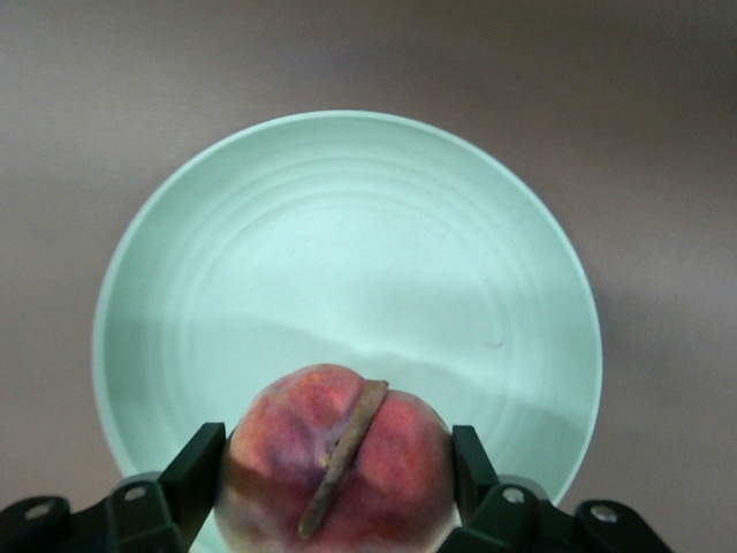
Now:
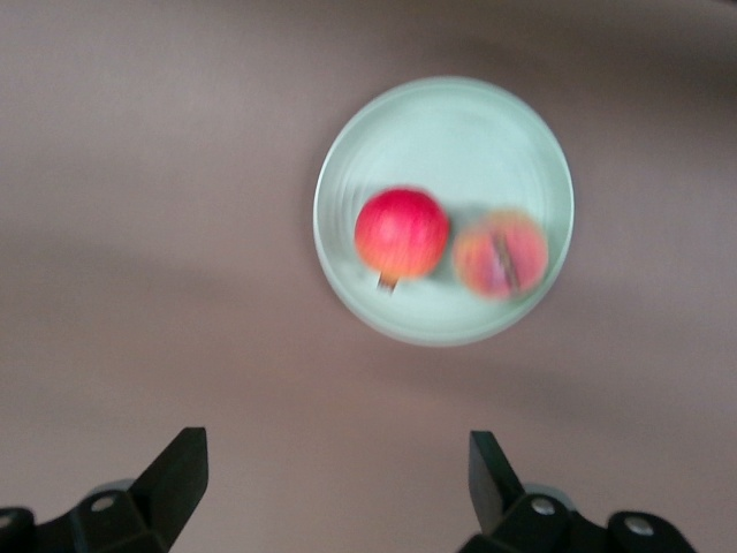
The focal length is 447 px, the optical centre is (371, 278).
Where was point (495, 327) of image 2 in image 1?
out of view
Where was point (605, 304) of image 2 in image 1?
[666, 523]
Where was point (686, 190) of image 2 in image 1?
out of view
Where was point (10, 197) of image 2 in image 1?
out of view
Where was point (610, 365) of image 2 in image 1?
out of view
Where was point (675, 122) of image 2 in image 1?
out of view
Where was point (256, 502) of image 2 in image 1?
out of view
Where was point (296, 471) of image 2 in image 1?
out of view
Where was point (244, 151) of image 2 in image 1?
[12, 229]
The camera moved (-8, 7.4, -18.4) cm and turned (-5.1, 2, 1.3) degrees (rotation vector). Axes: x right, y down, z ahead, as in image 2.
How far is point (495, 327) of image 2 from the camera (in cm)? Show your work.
In image 1: out of view, so can't triangulate
Depth ≈ 41.0 cm
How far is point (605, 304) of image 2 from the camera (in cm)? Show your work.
In image 1: (666, 523)
Lens distortion: small
Without the rotation = (666, 523) rotated by (5.1, -2, -1.3) degrees = (637, 463)
Shift in y = 463 − 304 = 159 px
Pixels from centre = 463 − 278 = 185 px
Depth = (focal length × move down − pixels from centre × move ahead) / shift = (447 × 7.4 − 185 × (-18.4)) / 159 = (3307.8 − (-3404)) / 159 = 6711.8 / 159 = 42.2 cm
